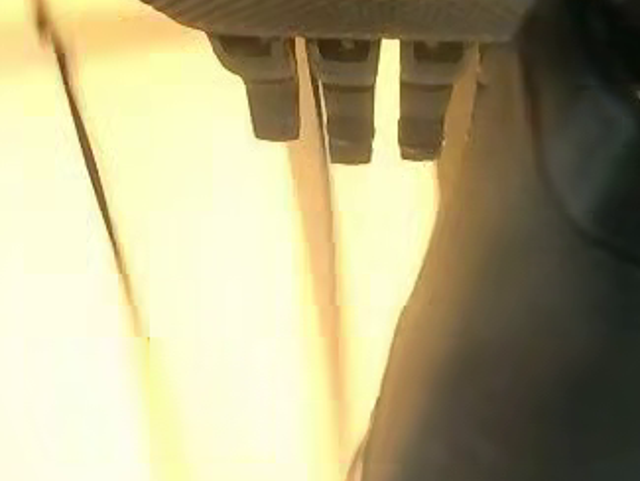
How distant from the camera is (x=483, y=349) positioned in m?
0.072

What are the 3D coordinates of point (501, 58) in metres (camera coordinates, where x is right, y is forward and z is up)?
(0.020, 0.065, 0.020)

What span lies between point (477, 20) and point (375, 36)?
1.9cm

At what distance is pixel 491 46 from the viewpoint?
0.218ft

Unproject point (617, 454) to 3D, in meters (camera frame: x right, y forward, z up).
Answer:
(0.036, 0.071, -0.026)

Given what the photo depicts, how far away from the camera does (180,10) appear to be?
0.284 ft

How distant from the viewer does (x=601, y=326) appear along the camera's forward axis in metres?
0.061

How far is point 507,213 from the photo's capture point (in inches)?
2.48

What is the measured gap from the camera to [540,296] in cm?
6.4

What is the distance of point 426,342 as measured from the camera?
0.259 ft

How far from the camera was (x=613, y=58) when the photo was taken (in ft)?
0.173

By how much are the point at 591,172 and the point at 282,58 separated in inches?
4.04

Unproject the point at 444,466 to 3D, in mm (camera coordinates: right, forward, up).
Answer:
(18, 86, -32)

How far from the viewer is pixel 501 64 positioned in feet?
0.213

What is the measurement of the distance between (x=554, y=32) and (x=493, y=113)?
1.4 cm
